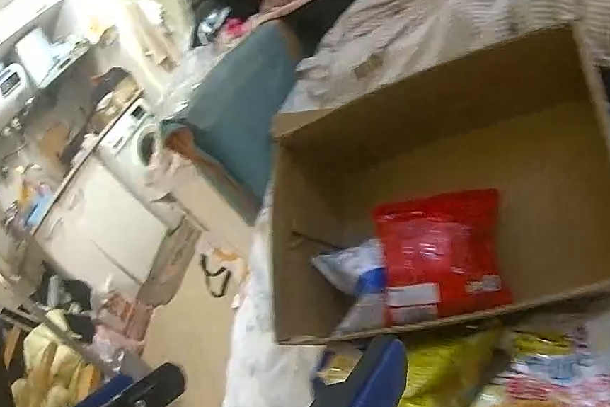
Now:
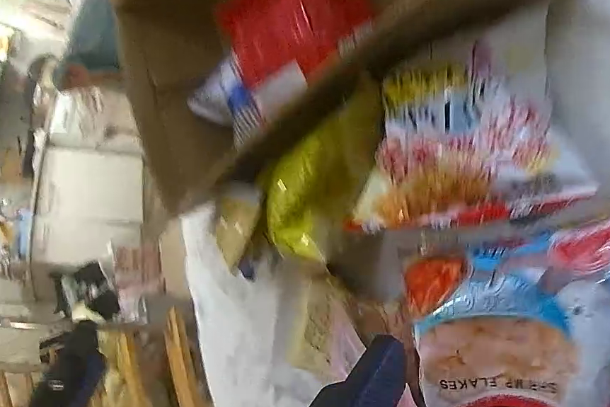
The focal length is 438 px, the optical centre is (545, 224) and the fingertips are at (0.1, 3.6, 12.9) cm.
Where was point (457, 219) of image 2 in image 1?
out of view
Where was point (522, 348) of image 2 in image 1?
out of view
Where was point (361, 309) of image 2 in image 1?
out of view
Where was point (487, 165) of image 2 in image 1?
out of view
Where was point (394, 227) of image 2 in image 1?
out of view
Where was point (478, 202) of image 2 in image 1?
out of view
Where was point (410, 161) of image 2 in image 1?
[524, 392]
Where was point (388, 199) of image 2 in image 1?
out of view
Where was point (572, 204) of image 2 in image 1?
out of view
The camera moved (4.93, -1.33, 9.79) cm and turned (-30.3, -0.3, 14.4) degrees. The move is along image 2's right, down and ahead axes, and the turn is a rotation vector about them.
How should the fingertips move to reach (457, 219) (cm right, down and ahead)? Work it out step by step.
In image 1: out of view, so can't triangulate
Depth: about 15.7 cm
Right of the camera = (x - centre x) * depth / focal length = (457 - 545) * 15.7 / 438 = -3.2 cm
Down from the camera = (y - centre y) * depth / focal length = (219 - 224) * 15.7 / 438 = -0.2 cm
From the fingertips = (right, down, depth) - fingertips = (-3.2, -0.2, 15.7) - (0.1, 3.6, 12.9) = (-3.3, -3.8, 2.8) cm
Would the fingertips close on that exact spot? no
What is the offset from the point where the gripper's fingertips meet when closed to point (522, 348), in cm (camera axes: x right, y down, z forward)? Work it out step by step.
In image 1: out of view, so can't triangulate
Depth: about 14.0 cm
Right of the camera: about -0.8 cm
Down from the camera: about 4.1 cm
From the fingertips = (right, down, depth) - fingertips = (-0.8, 4.1, 14.0) - (0.1, 3.6, 12.9) = (-0.9, 0.5, 1.1) cm
Would the fingertips close on that exact spot? maybe
